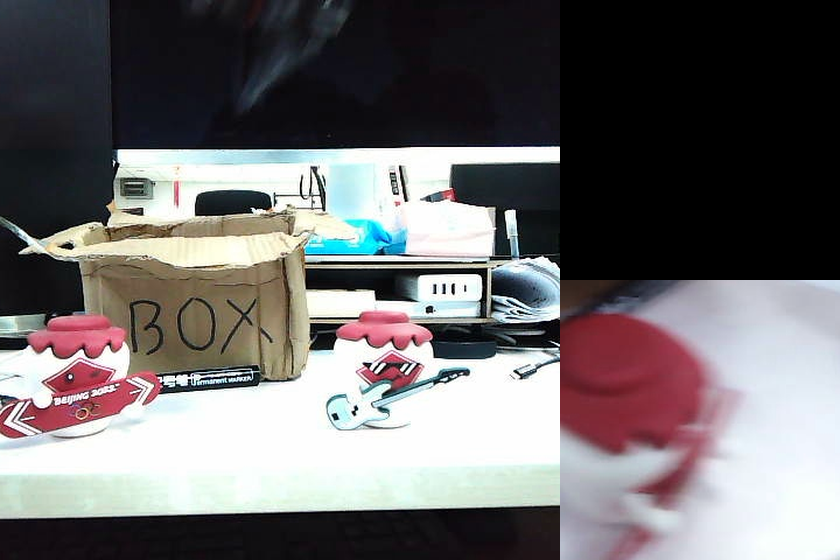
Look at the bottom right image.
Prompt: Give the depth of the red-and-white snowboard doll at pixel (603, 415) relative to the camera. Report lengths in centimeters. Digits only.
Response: 16.1

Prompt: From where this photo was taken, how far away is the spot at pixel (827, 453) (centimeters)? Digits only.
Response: 24.8

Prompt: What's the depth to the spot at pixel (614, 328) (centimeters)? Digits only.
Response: 17.8

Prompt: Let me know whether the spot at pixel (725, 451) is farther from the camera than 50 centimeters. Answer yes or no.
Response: no

